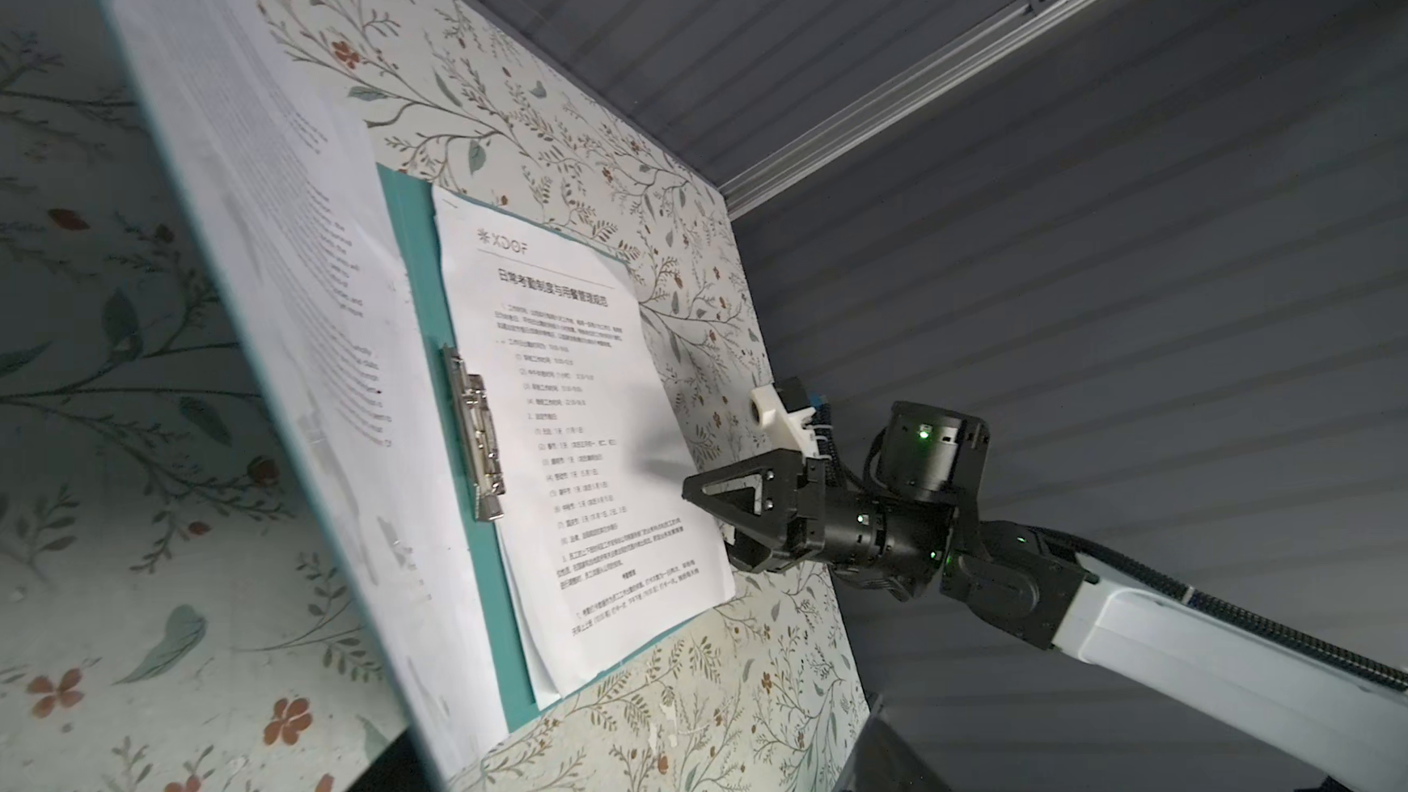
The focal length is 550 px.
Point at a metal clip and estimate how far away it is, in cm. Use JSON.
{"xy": [473, 416], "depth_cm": 31.4}
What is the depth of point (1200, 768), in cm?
58.7
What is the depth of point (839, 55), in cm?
64.6
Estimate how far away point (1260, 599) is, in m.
0.557
